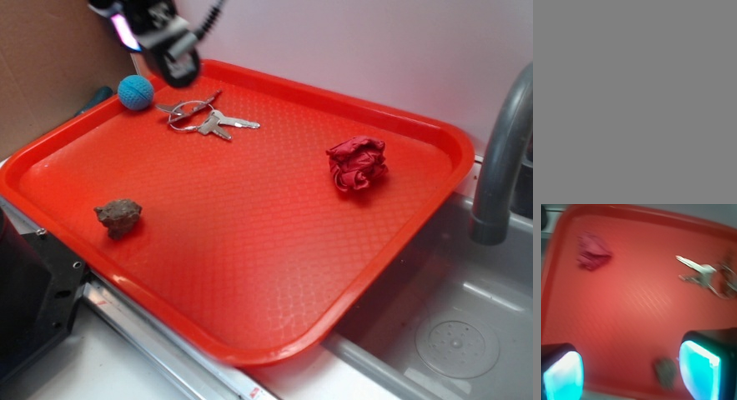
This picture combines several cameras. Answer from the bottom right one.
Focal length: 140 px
Where along the depth axis is the red paper at pixel (592, 252), counting from the camera?
Approximately 20.9 centimetres
The red paper at pixel (592, 252) — how wide is it in reality?
Approximately 5.3 centimetres
